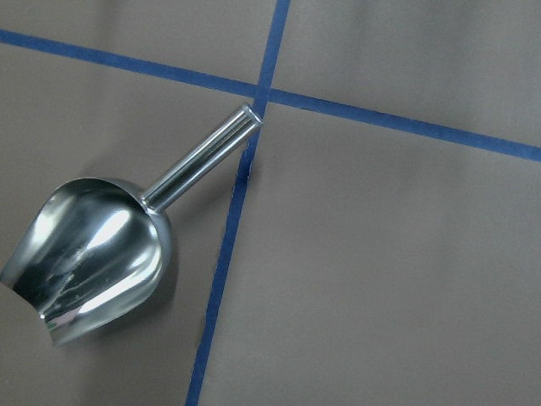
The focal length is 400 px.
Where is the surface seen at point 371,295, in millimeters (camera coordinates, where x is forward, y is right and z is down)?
(305, 78, 71)

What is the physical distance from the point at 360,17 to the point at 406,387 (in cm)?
28.2

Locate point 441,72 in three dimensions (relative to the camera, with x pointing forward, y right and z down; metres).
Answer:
(0.291, 0.125, -0.095)

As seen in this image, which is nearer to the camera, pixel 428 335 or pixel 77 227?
pixel 77 227

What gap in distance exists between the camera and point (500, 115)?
29.0 cm

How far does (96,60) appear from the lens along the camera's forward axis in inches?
12.04

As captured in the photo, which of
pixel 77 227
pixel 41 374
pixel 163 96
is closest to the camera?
pixel 77 227

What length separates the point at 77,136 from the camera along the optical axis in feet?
1.020

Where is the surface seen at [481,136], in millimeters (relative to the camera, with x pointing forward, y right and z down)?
(292, 155, -49)

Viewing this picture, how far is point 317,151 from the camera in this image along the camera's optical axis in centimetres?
30.0

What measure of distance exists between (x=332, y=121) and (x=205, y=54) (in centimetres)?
10.8

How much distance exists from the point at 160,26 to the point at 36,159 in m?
0.142

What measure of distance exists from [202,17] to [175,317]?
232mm

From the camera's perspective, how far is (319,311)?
30.9 centimetres

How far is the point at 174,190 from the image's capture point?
0.863ft

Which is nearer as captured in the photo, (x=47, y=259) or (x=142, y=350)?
(x=47, y=259)

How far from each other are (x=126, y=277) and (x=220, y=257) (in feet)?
0.230

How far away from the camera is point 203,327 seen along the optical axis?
0.315 metres

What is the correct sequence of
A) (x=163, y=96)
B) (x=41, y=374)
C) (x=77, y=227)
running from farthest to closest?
(x=41, y=374) → (x=163, y=96) → (x=77, y=227)

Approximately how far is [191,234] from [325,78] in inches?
6.15

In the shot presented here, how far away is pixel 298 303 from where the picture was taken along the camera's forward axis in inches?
12.18

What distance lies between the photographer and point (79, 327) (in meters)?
0.293
